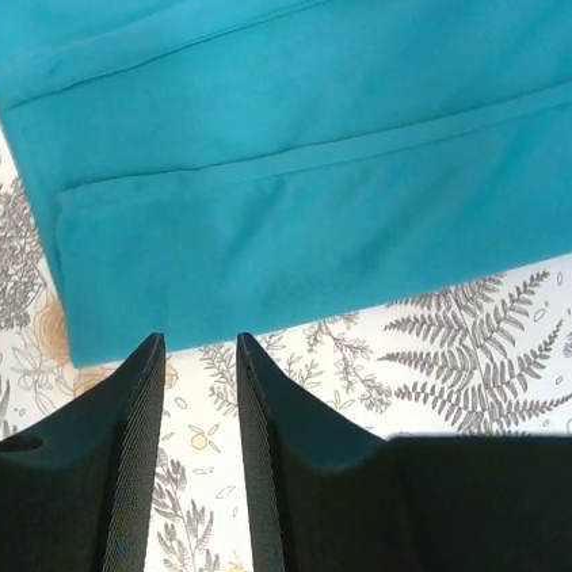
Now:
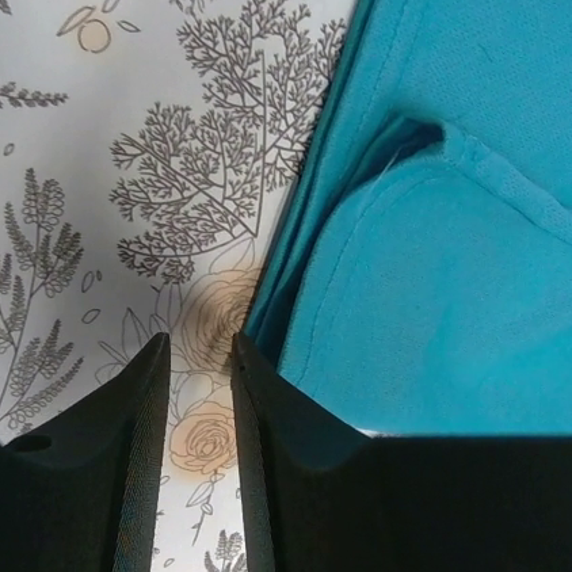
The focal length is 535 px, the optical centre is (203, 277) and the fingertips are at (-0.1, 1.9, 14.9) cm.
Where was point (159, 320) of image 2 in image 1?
[29, 346]
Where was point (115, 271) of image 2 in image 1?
out of view
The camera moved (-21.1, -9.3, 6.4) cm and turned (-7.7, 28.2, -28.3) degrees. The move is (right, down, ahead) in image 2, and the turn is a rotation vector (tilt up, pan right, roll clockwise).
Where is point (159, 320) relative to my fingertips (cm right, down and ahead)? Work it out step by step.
Same point in image 1: (29, 346)
Lens distortion: small
Corrected for the turn = (29, 346) rotated by (7.7, -28.2, 28.3) degrees = (-342, 80)
Parallax in x = -342 - 159 = -501 px
Pixels from centre = -342 - 203 = -545 px
Depth = (focal length * move right - pixels from centre * move ahead) / parallax = (535 * (-21.1) - (-545) * 6.4) / (-501) = (-11288.5 - (-3488)) / (-501) = -7800.5 / (-501) = 15.6 cm
Right of the camera = (x - centre x) * depth / focal length = (159 - 203) * 15.6 / 535 = -1.3 cm
Down from the camera = (y - centre y) * depth / focal length = (320 - 277) * 15.6 / 535 = 1.3 cm
From the fingertips = (right, down, depth) - fingertips = (-1.3, 1.3, 15.6) - (-0.1, 1.9, 14.9) = (-1.2, -0.6, 0.7) cm
Between the fingers? maybe
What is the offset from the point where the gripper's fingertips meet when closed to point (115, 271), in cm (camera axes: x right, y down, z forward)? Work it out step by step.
Same point in image 1: out of view, so can't triangulate
Depth by eye: about 14.6 cm
Right of the camera = (x - centre x) * depth / focal length = (115 - 203) * 14.6 / 535 = -2.4 cm
Down from the camera = (y - centre y) * depth / focal length = (271 - 277) * 14.6 / 535 = -0.2 cm
From the fingertips = (right, down, depth) - fingertips = (-2.4, -0.2, 14.6) - (-0.1, 1.9, 14.9) = (-2.3, -2.1, -0.3) cm
Between the fingers? maybe
